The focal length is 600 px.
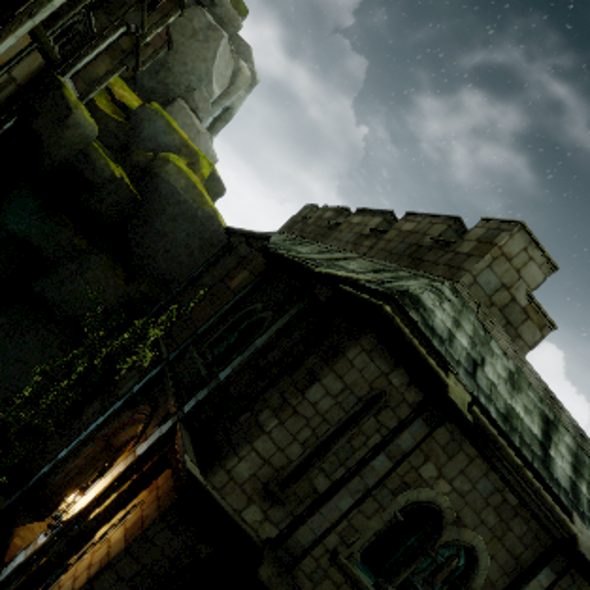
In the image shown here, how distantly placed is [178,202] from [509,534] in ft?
50.7

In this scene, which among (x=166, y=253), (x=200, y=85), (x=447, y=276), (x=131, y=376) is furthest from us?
(x=200, y=85)

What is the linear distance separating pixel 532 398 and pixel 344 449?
4381 mm

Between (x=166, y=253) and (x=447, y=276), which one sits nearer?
(x=447, y=276)

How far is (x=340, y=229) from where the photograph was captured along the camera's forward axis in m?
20.6

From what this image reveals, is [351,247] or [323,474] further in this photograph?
[351,247]

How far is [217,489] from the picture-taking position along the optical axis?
34.9 ft

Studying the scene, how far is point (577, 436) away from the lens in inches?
547

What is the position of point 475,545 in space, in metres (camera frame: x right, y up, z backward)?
(3.11, -4.38, -12.05)

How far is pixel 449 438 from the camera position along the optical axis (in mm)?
11549

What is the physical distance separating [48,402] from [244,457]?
11.0 metres

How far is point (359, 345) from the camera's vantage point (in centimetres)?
1089

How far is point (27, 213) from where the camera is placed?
20.9 m

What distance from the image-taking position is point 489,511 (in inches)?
473

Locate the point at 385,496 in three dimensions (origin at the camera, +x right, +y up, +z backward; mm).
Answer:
(1463, -3420, -11374)

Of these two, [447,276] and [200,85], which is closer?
[447,276]

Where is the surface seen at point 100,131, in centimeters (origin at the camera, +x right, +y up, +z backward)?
(-783, 661, -2276)

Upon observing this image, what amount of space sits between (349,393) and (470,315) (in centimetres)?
317

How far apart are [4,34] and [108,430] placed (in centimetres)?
982

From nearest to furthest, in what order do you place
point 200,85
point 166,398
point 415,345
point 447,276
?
1. point 415,345
2. point 447,276
3. point 166,398
4. point 200,85

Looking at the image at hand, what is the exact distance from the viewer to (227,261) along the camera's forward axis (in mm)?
20034

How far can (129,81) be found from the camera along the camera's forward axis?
88.5ft

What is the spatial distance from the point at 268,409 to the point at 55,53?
34.7 feet
